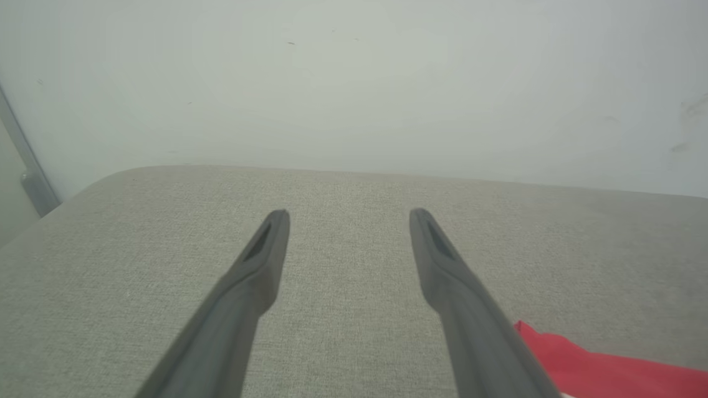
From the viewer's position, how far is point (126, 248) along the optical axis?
317 millimetres

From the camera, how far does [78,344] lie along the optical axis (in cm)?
22.7

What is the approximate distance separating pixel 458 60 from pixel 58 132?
87.6cm

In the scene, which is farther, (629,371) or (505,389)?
(629,371)

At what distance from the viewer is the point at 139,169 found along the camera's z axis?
1.632ft

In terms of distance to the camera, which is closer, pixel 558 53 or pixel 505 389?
pixel 505 389

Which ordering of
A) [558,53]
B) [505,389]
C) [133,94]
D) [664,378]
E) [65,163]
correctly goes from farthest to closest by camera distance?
1. [65,163]
2. [133,94]
3. [558,53]
4. [664,378]
5. [505,389]

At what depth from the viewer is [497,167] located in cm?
67.8

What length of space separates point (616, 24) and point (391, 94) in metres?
0.424

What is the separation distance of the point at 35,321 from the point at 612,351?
18.59 inches

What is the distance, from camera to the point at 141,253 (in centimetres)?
31.0

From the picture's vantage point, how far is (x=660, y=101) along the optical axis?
0.584 metres

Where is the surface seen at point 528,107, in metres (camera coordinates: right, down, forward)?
(0.354, -0.186, 0.602)

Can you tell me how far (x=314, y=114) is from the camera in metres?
0.622

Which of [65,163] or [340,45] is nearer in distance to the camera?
[340,45]

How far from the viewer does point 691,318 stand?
258 mm

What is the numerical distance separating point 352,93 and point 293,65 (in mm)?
122

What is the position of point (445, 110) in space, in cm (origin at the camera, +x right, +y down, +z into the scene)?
(18.4, -18.0, 60.9)

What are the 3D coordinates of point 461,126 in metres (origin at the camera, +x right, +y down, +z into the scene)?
(0.223, -0.153, 0.626)

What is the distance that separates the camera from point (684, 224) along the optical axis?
388 mm

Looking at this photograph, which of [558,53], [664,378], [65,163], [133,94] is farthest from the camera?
[65,163]

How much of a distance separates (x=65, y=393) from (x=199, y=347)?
240mm

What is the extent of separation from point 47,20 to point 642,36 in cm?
111.6
